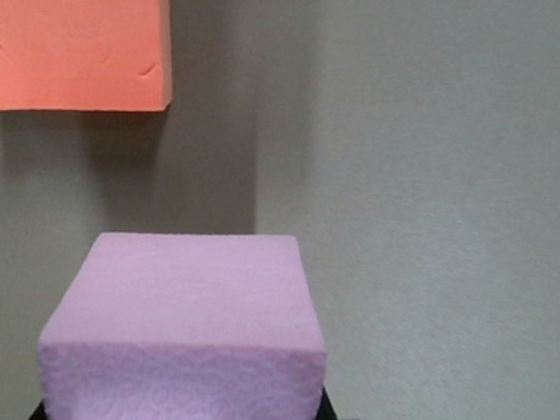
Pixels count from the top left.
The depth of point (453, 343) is 10.0 inches.
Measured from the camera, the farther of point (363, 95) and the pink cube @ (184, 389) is point (363, 95).
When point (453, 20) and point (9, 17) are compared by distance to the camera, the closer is point (9, 17).
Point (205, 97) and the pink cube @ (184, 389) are 5.5 inches apart.
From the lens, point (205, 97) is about 9.2 inches away.
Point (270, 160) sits 9.4 inches from the camera.
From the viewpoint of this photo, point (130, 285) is 5.6 inches away.
